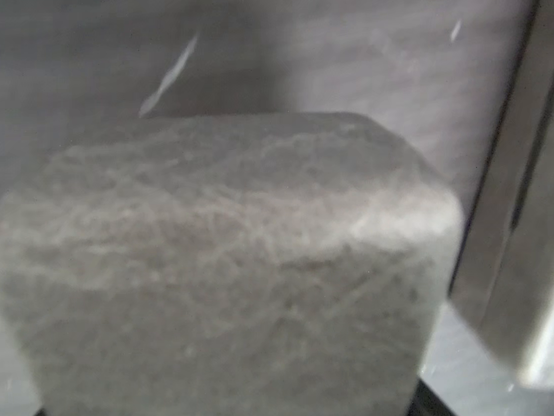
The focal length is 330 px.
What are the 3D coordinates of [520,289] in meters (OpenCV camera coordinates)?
(0.068, 0.021, 0.107)

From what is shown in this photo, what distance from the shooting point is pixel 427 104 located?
10.4 cm

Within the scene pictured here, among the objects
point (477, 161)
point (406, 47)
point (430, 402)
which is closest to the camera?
point (430, 402)

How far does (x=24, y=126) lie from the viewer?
78 millimetres

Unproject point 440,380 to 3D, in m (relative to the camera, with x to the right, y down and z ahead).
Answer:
(0.067, 0.066, 0.157)

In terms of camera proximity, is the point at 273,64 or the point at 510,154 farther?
the point at 510,154

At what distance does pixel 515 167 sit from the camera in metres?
0.11

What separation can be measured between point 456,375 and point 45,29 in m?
0.19

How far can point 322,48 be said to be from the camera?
0.09m

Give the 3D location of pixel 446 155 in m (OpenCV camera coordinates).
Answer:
(0.053, -0.016, 0.113)

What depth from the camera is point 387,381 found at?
61 millimetres

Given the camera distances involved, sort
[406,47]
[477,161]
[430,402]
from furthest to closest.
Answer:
[477,161]
[406,47]
[430,402]

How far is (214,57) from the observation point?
0.08 meters

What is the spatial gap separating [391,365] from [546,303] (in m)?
0.07

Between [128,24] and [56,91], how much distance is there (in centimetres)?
2.4

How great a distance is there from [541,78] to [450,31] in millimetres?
27

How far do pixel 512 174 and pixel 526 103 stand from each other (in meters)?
0.02

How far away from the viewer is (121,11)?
0.07 m

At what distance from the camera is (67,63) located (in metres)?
0.07

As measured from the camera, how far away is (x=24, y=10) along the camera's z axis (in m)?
0.07

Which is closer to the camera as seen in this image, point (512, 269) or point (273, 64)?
point (273, 64)

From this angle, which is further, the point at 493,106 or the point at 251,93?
the point at 493,106

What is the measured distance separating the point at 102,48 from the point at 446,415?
4.09 inches
